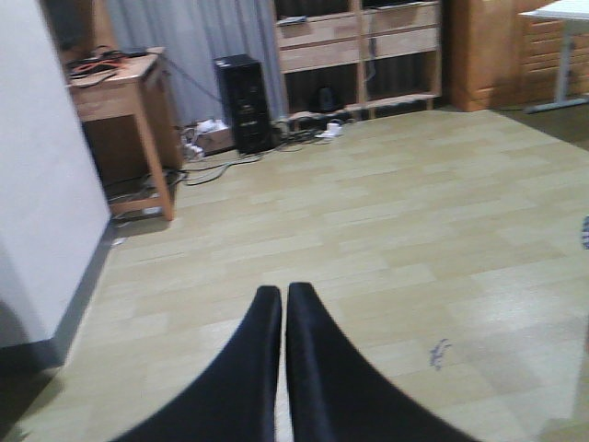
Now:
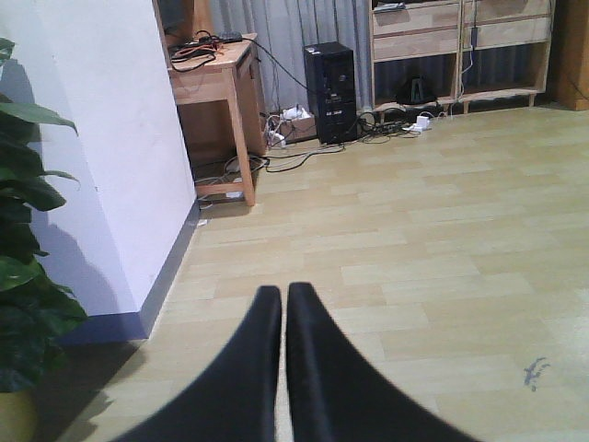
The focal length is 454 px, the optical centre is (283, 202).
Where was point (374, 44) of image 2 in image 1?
[281, 56]
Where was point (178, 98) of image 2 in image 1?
[80, 115]
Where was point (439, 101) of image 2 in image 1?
[348, 108]
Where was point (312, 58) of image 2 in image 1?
[222, 71]
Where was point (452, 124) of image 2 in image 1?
[361, 130]
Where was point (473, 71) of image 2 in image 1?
[376, 79]
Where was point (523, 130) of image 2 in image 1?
[422, 132]
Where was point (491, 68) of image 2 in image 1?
[392, 76]
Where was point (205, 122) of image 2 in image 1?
[114, 138]
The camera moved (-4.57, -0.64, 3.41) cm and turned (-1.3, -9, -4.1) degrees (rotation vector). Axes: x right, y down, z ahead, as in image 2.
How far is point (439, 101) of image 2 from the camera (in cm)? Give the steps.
Match in image 1: (348, 108)
Lens distortion: small
Corrected for the turn = (348, 108) rotated by (1.3, 9, 4.1) degrees = (431, 101)
Parallax in x = 431 - 439 = -8 px, too small to triangulate
Depth ≈ 323.7 cm
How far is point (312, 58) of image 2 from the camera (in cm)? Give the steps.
Match in image 1: (222, 71)
Lens distortion: small
Corrected for the turn = (222, 71) rotated by (1.3, 9, 4.1) degrees = (303, 59)
Parallax in x = 303 - 312 = -9 px, too small to triangulate
Depth ≈ 285.8 cm
